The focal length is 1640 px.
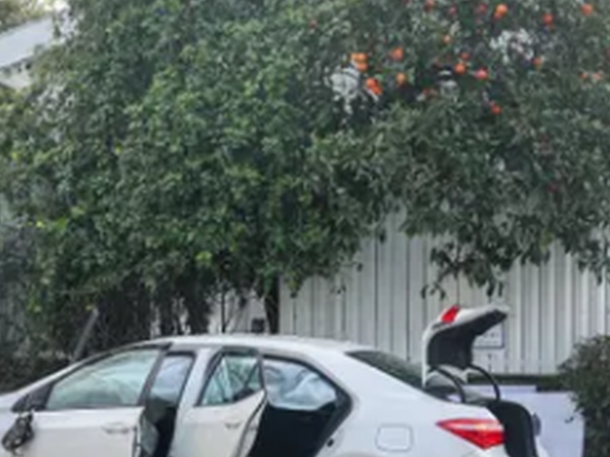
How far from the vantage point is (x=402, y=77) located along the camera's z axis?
489 inches

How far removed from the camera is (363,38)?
1264 cm

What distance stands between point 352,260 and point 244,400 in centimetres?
361

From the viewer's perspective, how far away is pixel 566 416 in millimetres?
12402

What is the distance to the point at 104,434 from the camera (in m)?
10.5

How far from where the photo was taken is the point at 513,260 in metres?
13.5

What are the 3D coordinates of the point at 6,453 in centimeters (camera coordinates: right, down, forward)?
(-200, 150, 1083)

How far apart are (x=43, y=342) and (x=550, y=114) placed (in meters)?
4.72

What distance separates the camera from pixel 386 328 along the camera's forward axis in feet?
45.9

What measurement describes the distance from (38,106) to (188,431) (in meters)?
4.78

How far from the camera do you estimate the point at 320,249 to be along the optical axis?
12.7 meters

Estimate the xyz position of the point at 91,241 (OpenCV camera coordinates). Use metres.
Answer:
(-1.74, 0.11, 13.29)

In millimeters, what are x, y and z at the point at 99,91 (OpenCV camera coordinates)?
(-1683, -1118, 13377)

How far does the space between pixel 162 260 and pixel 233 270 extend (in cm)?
77

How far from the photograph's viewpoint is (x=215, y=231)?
496 inches

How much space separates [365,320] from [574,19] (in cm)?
308

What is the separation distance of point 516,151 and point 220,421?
145 inches

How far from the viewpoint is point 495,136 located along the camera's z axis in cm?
1263
